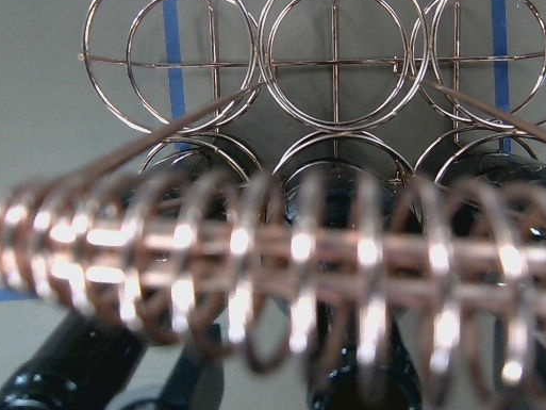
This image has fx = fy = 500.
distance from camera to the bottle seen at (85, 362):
0.13 metres.
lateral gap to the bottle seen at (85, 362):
Left by 0.07 metres.
